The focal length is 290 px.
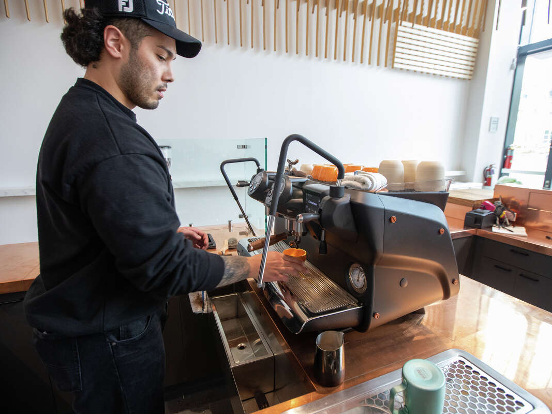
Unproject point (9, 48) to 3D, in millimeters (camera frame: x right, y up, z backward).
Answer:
(-1681, 996, -1878)

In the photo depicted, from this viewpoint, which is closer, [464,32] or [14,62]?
[14,62]

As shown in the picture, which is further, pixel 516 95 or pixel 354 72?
pixel 516 95

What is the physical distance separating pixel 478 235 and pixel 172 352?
7.72 feet

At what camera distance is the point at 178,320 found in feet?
5.68

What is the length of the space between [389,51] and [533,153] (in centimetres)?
236

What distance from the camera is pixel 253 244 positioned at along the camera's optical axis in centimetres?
132

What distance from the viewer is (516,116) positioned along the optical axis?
3573 millimetres

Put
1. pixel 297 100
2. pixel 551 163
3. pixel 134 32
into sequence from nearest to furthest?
1. pixel 134 32
2. pixel 297 100
3. pixel 551 163

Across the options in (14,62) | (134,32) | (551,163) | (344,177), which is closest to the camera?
(134,32)

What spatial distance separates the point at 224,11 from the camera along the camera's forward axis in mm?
2300

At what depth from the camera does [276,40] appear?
8.17 feet

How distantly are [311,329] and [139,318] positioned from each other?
0.48 meters

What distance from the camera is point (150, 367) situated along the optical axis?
90 centimetres

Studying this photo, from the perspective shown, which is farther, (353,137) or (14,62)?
(353,137)

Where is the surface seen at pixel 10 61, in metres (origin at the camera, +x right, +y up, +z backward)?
(-1.68, 0.92, -1.89)

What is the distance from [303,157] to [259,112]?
56 centimetres

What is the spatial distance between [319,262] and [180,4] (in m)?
2.19

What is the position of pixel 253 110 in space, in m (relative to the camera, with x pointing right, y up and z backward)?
(-0.19, 0.83, -2.54)

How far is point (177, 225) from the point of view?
0.71 metres

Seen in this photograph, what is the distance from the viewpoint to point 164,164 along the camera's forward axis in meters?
0.73

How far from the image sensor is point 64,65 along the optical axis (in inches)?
79.2

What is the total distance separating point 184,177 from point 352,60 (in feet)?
6.30
